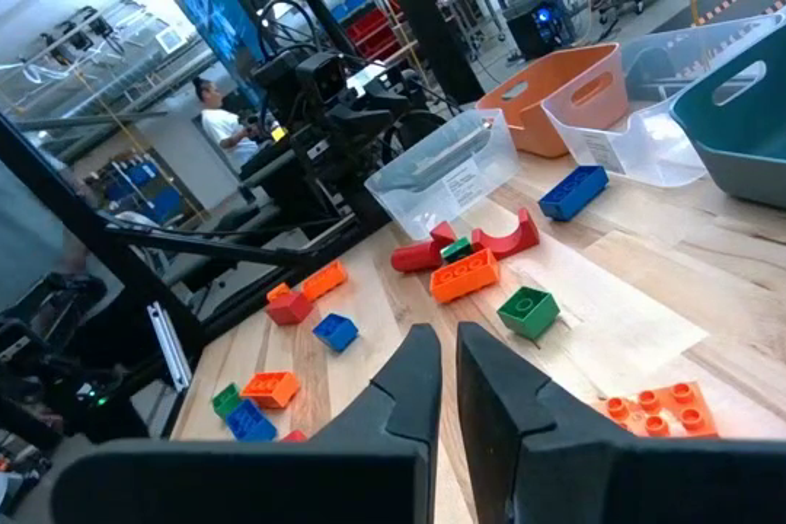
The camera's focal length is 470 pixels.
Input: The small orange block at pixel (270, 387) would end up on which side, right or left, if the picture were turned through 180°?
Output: right
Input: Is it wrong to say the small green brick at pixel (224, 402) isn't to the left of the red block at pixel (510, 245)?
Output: yes
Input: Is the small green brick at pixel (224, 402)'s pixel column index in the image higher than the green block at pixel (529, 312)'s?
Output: no
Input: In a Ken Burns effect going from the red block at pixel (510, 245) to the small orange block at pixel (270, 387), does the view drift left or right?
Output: left
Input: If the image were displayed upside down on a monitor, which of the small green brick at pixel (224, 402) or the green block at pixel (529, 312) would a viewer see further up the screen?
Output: the small green brick
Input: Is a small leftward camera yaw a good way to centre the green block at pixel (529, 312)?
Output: no
